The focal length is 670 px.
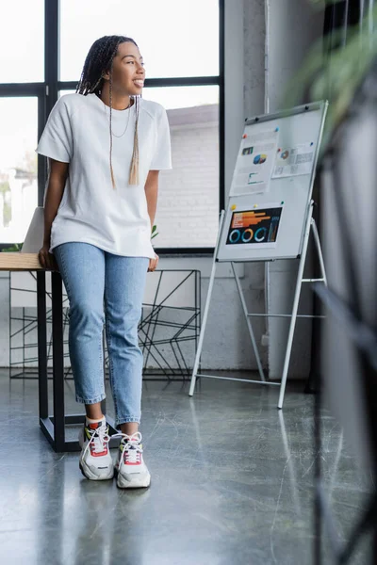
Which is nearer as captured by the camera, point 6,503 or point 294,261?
point 6,503

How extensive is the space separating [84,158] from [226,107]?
2674 mm

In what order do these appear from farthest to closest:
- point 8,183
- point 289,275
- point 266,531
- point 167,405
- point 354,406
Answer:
1. point 8,183
2. point 289,275
3. point 167,405
4. point 266,531
5. point 354,406

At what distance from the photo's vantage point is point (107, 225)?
1945mm

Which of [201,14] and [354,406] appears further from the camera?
[201,14]

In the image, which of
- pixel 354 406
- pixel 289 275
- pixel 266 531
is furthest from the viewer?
pixel 289 275

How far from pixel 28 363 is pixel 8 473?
265 cm

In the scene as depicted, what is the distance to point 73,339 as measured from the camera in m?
1.98

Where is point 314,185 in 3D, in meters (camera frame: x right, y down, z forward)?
(0.64, -0.49, 3.41)

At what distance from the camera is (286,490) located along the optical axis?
5.99ft

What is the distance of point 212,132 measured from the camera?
4.61 meters

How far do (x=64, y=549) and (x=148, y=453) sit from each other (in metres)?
0.86

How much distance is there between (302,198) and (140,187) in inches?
60.5

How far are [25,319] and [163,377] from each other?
3.38 ft

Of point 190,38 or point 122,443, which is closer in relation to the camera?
point 122,443

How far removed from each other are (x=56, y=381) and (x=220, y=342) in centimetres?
234

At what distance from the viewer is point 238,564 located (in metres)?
1.31

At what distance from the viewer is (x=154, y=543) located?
1.43 metres

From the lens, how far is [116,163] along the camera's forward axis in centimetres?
201

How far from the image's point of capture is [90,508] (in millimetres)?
1676

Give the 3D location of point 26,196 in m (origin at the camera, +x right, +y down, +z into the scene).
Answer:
(-1.15, -0.61, 4.73)

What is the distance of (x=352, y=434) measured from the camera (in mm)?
523

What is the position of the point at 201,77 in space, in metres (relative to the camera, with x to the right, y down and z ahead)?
(0.09, -1.41, 4.58)
